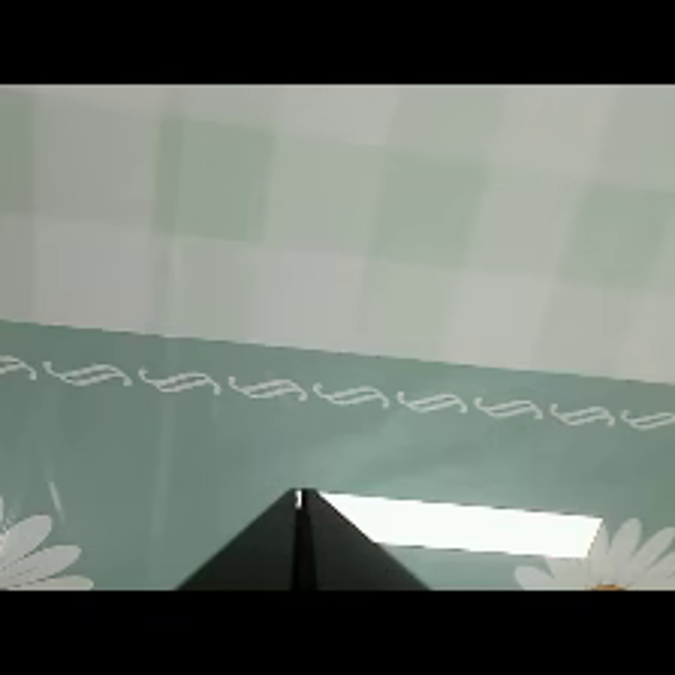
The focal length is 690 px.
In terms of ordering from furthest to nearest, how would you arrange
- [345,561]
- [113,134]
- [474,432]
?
[474,432] → [113,134] → [345,561]

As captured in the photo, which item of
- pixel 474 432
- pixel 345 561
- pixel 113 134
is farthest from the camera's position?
pixel 474 432

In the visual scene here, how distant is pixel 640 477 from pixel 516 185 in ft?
0.570

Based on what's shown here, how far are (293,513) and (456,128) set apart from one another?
0.167 metres

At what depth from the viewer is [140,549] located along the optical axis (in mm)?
330

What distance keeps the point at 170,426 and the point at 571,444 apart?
0.193 metres

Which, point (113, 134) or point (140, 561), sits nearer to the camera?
point (113, 134)

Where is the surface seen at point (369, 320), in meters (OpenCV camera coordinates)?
(0.032, -0.023, 0.293)

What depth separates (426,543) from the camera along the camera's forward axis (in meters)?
0.354

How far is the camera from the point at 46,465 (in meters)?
0.303

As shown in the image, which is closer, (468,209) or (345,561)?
(345,561)

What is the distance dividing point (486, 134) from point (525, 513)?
0.628ft

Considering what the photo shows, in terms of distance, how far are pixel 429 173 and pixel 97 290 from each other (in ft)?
0.450

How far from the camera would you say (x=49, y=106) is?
0.785ft

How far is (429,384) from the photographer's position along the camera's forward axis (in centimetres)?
31.1

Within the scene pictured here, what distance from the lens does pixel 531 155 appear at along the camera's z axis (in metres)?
0.270

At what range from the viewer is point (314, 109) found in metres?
0.251

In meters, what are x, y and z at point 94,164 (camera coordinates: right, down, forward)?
(-0.072, -0.076, 0.250)

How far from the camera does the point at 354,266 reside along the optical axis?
0.281 m

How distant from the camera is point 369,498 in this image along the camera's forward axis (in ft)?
1.101

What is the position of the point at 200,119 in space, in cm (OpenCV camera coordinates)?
(-3.3, -9.2, 24.7)

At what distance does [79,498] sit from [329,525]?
0.183 meters
